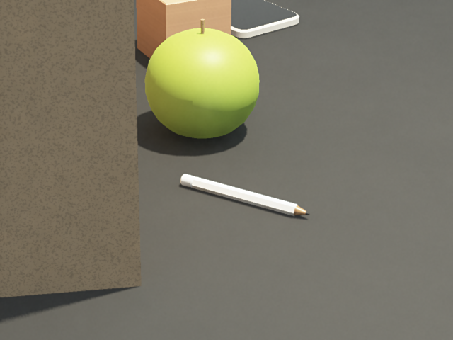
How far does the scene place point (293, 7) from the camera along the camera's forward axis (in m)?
0.986

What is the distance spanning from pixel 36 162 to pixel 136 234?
69 mm

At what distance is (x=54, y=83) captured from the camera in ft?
1.683

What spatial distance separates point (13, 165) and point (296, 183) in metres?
0.216

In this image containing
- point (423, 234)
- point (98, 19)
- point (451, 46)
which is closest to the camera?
point (98, 19)

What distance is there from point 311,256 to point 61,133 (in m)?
0.169

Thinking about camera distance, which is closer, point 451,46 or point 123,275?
point 123,275

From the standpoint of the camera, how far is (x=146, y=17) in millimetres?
853

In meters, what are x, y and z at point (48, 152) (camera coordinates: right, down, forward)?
(-0.090, -0.009, 0.530)

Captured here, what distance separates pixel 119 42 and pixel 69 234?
11.0 centimetres

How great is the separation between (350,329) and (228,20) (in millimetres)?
370

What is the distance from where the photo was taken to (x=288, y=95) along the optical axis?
80.6 centimetres

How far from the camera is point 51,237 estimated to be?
1.815 feet

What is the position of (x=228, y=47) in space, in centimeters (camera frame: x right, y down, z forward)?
(0.1, -8.3, 70.6)

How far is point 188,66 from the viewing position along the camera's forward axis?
0.694 metres

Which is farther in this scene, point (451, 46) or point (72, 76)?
point (451, 46)

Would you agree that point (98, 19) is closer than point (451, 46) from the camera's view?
Yes

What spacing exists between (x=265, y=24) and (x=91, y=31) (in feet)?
1.420

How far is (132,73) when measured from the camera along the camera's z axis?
0.517 metres

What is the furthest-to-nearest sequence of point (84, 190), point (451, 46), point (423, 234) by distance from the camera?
point (451, 46) → point (423, 234) → point (84, 190)

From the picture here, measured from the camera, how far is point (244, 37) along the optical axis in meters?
0.910

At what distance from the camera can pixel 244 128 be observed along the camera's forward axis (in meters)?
0.754

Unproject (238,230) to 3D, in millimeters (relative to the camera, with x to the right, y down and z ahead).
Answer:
(7, 36, 630)
